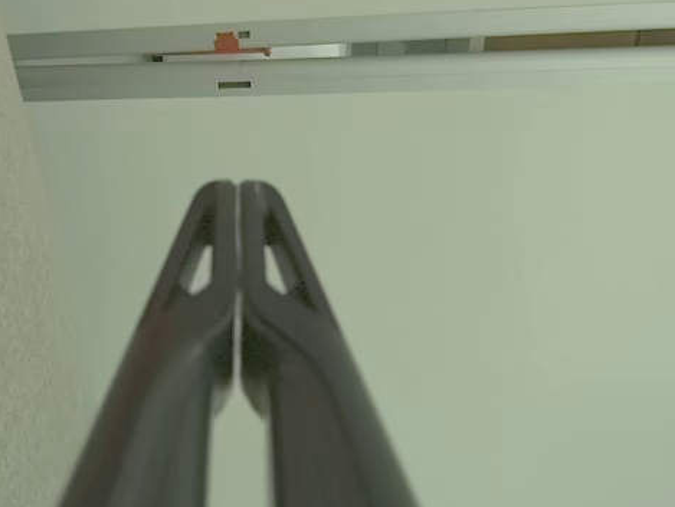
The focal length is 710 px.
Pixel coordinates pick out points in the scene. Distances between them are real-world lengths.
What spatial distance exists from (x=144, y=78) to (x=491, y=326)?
1.845ft

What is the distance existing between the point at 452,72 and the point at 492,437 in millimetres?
604

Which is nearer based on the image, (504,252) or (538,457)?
(504,252)

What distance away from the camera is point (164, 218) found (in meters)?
0.820

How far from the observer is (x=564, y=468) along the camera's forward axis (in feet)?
3.922

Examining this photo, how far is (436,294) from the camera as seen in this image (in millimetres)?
948

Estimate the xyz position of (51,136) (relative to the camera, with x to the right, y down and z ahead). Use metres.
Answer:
(-0.320, -0.130, 0.741)

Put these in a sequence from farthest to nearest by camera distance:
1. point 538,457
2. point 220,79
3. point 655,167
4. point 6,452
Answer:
point 538,457
point 655,167
point 220,79
point 6,452

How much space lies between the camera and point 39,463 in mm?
414

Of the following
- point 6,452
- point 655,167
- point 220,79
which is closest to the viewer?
point 6,452

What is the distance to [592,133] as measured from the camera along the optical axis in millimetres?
827

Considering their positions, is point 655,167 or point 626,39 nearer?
point 626,39

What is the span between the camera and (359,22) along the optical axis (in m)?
0.714

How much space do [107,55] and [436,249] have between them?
461 millimetres

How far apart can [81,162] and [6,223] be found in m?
0.427

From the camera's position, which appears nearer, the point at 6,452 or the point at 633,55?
the point at 6,452

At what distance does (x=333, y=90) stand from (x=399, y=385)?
47.2 centimetres

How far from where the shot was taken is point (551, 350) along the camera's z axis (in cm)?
103.1

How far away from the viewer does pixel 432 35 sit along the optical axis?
0.734 metres

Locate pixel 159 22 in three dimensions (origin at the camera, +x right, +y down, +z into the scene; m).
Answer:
(-0.182, -0.239, 0.685)

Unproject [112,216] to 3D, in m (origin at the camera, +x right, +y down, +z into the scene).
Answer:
(-0.269, -0.043, 0.816)

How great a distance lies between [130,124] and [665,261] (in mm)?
679

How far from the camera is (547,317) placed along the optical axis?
3.257 feet
